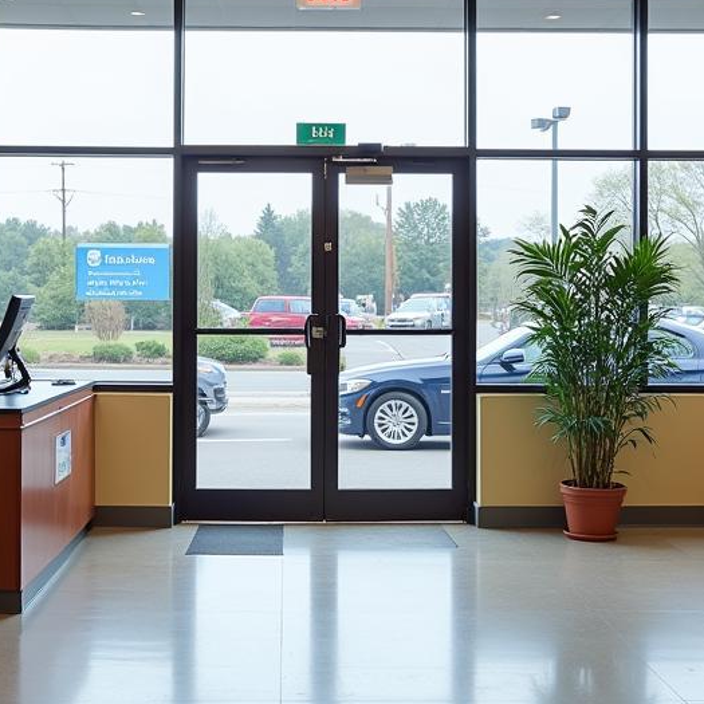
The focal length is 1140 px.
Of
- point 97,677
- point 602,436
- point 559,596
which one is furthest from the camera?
point 602,436

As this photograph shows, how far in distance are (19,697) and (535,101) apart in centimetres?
532

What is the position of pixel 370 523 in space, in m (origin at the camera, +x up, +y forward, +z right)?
(-1.16, 7.76, 0.12)

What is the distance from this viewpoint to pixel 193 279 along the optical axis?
7.65m

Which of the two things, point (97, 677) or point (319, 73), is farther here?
point (319, 73)

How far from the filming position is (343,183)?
776 cm

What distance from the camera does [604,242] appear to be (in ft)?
23.8

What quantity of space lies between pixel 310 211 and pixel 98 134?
1.52 meters

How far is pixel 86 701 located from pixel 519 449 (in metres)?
4.21

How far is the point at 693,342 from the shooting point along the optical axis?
788 cm

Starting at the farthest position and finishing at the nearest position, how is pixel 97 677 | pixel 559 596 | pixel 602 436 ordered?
pixel 602 436, pixel 559 596, pixel 97 677

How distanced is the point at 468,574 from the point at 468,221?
2571mm

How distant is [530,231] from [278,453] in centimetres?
229

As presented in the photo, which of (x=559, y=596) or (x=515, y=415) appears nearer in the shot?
(x=559, y=596)

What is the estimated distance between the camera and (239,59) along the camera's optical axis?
25.1 ft

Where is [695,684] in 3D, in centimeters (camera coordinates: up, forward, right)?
(-129, 454, 133)

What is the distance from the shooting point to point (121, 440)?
24.7ft

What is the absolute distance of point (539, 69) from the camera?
782cm

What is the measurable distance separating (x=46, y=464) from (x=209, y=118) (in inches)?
112

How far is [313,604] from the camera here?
5.63m

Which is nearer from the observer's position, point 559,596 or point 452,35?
point 559,596

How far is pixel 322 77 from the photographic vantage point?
7.73 m

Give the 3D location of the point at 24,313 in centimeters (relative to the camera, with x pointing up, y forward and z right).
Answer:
(22, 635, -186)
